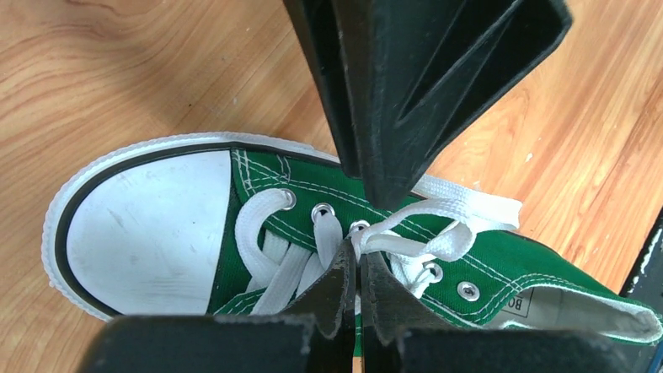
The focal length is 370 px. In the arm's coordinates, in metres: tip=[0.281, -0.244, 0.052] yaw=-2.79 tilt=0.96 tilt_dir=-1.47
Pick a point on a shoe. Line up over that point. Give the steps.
Shoe: at (199, 224)
Where the gripper would land: (330, 240)
Offset right in the image ≈ -0.060 m
Offset up in the image ≈ 0.009 m
Image right, in the arm's axes = (cos(yaw), sin(yaw)) = (cos(-2.79), sin(-2.79)) = (-0.939, -0.344)
Image up, in the arm's axes = (-sin(yaw), cos(yaw)) = (0.344, -0.939)
Move = offset right * image right + offset up * image up = -0.060 * (-0.939, -0.344) + 0.009 * (0.344, -0.939) = (0.059, 0.012) m
Target = tip + move = (0.281, -0.244) + (0.059, 0.012) = (0.340, -0.232) m
Distance to move = sqrt(0.059^2 + 0.012^2) = 0.060 m
Already lined up (within 0.02 m)? 0.060 >= 0.02, so no
